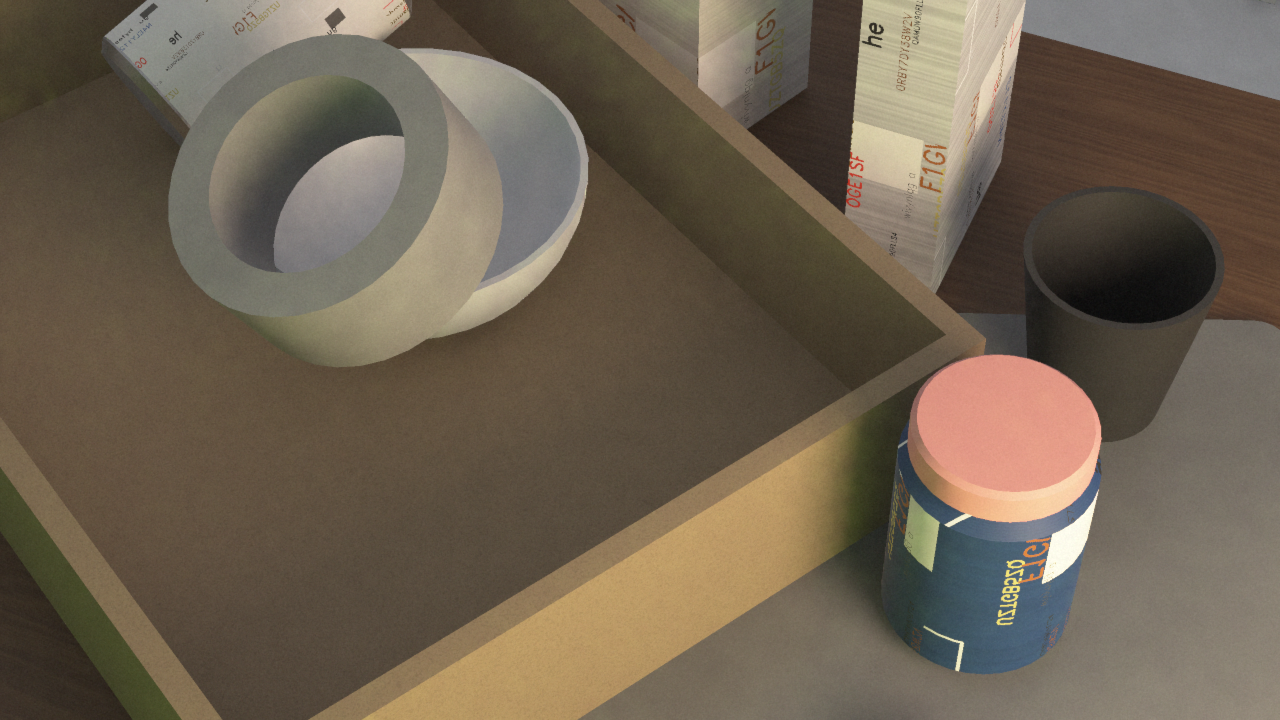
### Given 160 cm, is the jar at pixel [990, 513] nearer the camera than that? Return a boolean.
True

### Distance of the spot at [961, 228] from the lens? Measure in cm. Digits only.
91.4

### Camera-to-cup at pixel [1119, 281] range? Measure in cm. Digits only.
85.8

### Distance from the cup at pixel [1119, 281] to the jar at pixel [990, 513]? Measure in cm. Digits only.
17.9

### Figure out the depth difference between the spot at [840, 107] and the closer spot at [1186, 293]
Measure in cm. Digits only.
14.5

